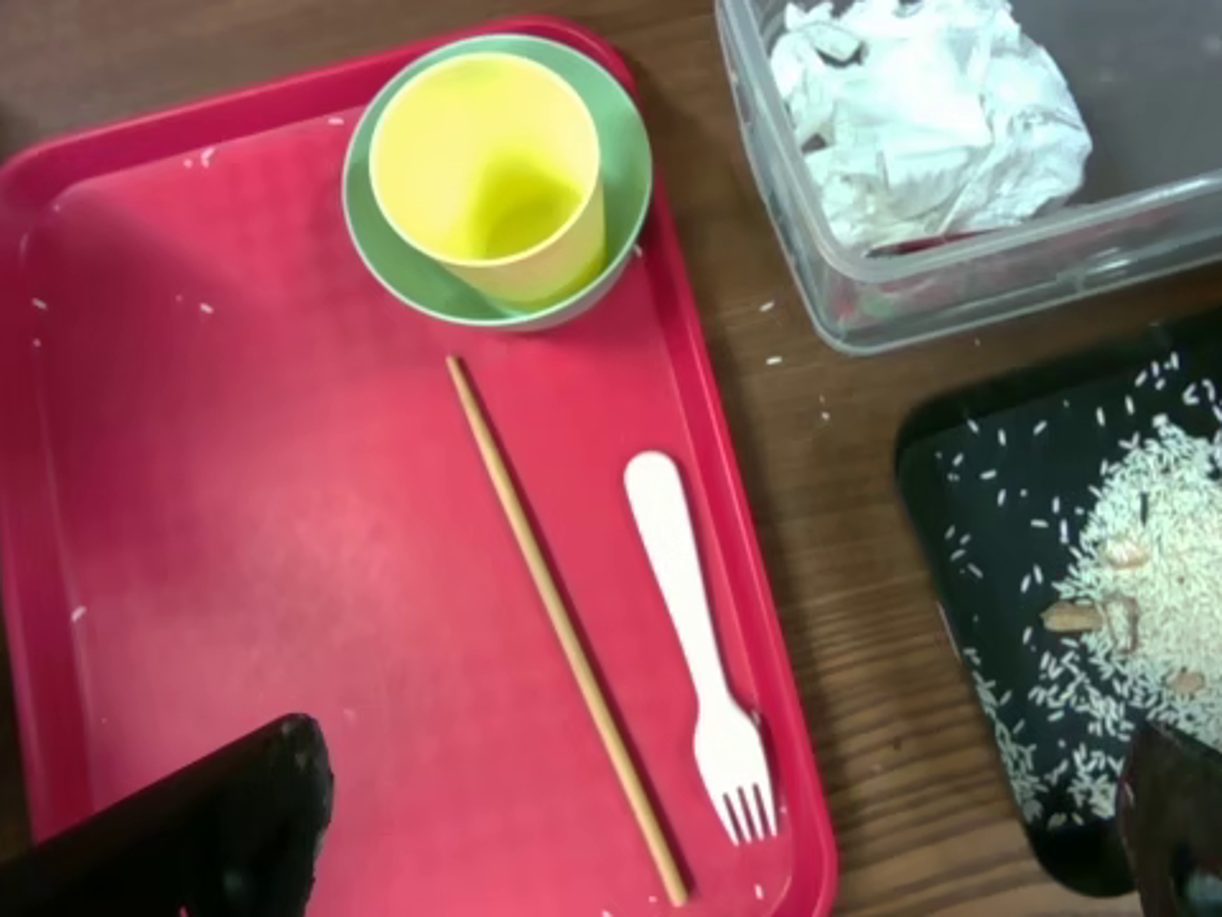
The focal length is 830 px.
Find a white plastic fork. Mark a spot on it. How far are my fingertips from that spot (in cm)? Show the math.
Where the fingertips would meet: at (720, 760), depth: about 9.5 cm
White plastic fork: at (734, 765), depth: about 32.1 cm
Ahead = object depth - fingertip depth = 32.1 - 9.5 = 22.6 cm
Right of the fingertips: about 0.5 cm
Down from the fingertips: about 8.5 cm
Total distance = sqrt(ahead^2 + right^2 + down^2) = sqrt(22.6^2 + 0.5^2 + 8.5^2) = 24.2 cm
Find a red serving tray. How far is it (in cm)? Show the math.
Position in the image: (263, 569)
Opposite edges: (8, 636), (731, 449)
Size in pixels = sqrt((731 - 8)^2 + (636 - 449)^2) = 747 px
True size: about 29.9 cm
Depth = focal length * true size / size in pixels = 830 * 29.9 / 747 = 33.2 cm
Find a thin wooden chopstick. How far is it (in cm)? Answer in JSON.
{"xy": [456, 370], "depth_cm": 34.9}
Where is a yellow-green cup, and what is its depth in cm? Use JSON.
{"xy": [484, 151], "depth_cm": 31.0}
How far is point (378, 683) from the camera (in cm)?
33.5
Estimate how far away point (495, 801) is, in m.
0.327
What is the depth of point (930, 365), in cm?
34.8
